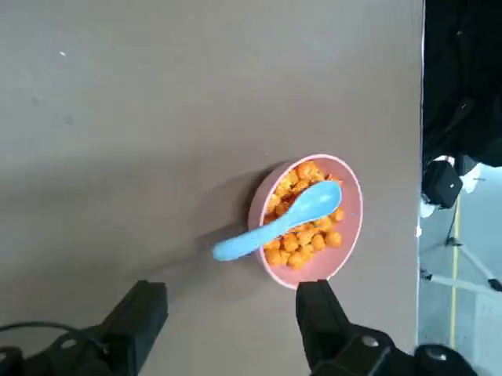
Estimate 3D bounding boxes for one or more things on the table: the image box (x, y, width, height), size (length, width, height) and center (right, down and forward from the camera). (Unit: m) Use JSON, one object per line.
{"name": "pink bowl", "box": [248, 154, 115, 135], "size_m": [0.130, 0.128, 0.058], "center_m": [0.050, 0.031, 0.319]}

